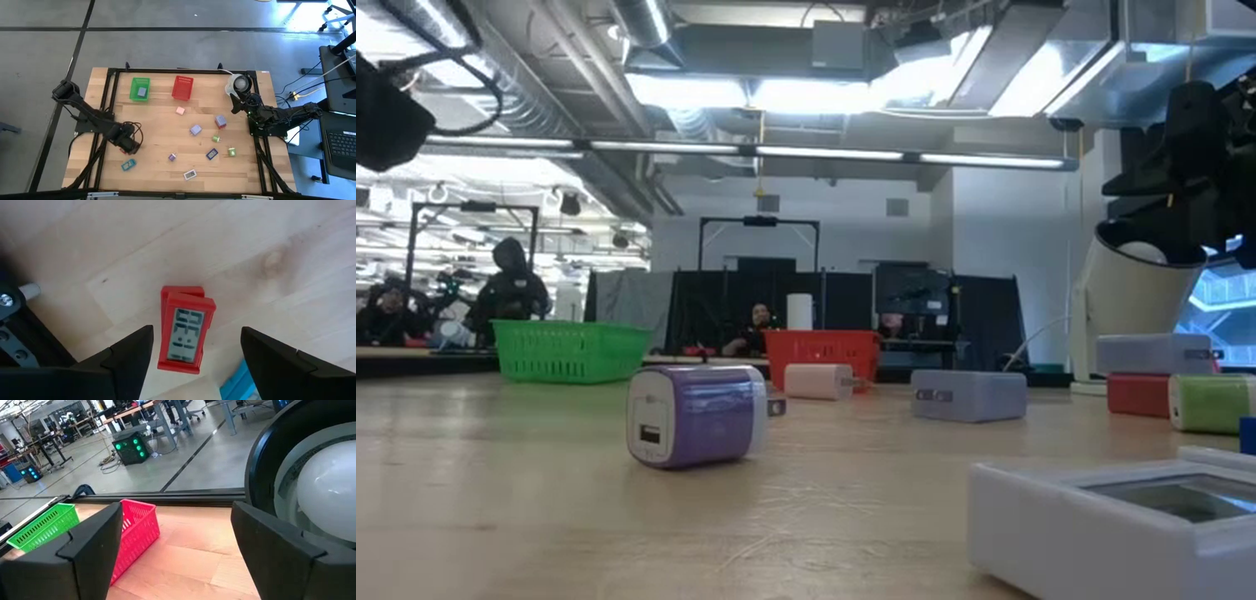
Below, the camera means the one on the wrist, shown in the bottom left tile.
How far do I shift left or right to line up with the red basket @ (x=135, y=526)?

Left by 4.8 centimetres

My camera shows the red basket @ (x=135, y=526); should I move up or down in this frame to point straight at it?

Down

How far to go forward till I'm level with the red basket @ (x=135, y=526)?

21.1 centimetres

